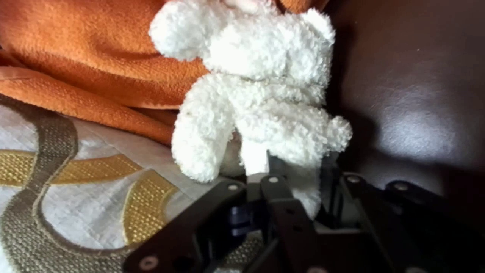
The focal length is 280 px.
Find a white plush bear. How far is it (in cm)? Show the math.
Pixel: (262, 47)
Opposite edges: (176, 120), (324, 94)
Size in pixels = √((324 − 176)² + (120 − 94)²) = 150 px
True size ≈ 10.1 cm
Distance from the camera = focal length × true size / size in pixels = 280 × 10.1 / 150 = 18.9 cm
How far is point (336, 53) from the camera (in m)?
0.220
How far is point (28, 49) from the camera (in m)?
0.173
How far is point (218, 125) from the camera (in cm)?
17.3
